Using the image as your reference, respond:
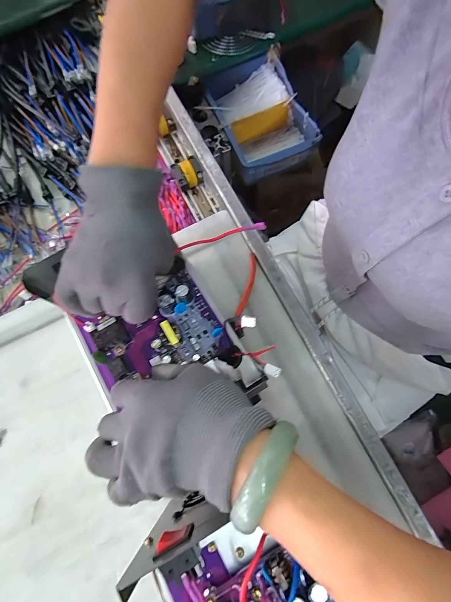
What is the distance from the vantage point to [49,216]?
0.617 meters

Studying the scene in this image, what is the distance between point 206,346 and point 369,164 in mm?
212

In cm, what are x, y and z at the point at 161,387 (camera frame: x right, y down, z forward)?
(-4.7, 6.5, 22.7)

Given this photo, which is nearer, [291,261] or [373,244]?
[373,244]

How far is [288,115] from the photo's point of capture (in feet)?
2.108

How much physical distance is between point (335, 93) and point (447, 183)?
32.85 inches

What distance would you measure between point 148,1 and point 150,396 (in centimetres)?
29.0

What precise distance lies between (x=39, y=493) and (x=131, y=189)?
0.427 m

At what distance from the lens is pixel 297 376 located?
42.8 centimetres

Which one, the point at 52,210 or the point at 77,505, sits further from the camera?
the point at 52,210

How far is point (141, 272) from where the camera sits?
246 mm

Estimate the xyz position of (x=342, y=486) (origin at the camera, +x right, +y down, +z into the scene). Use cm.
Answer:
(15.0, 23.8, 39.2)

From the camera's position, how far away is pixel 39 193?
624mm

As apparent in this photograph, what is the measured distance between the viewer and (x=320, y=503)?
16.9cm

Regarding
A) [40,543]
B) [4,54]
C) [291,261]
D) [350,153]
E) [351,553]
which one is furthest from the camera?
[4,54]

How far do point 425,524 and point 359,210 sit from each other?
1.272 feet

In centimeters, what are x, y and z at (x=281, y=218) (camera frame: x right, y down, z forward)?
(22.3, -32.9, 121.6)

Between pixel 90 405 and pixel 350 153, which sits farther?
pixel 90 405

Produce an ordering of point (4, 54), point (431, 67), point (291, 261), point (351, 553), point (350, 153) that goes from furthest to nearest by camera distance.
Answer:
point (4, 54) → point (291, 261) → point (350, 153) → point (431, 67) → point (351, 553)

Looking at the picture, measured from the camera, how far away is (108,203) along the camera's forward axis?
0.245 m

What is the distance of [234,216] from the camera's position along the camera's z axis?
503mm

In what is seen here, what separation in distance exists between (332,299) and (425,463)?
866 millimetres

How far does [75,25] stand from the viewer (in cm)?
73.1
